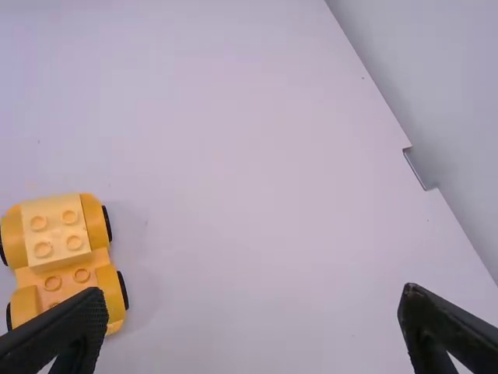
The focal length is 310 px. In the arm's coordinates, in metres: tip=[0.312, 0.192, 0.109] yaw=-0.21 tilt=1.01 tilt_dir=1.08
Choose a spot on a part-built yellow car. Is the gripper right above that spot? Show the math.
Part-built yellow car: at (57, 226)
Spot straight below the gripper: (169, 331)
Offset right in the image ≈ -0.080 m
Offset up in the image ≈ 0.054 m
Image right, in the arm's axes = (cos(yaw), sin(yaw)) = (cos(-0.21), sin(-0.21)) = (0.978, -0.208)
Image up, in the arm's axes = (-sin(yaw), cos(yaw)) = (0.208, 0.978)
Move = offset right × image right + offset up × image up = -0.080 × (0.978, -0.208) + 0.054 × (0.208, 0.978) = (-0.067, 0.069) m
New position = tip + move = (0.312, 0.192) + (-0.067, 0.069) = (0.245, 0.261) m
Distance to move = √((-0.067)² + 0.069²) = 0.096 m
Lined up (within 0.02 m)? 0.096 ≥ 0.02, so no
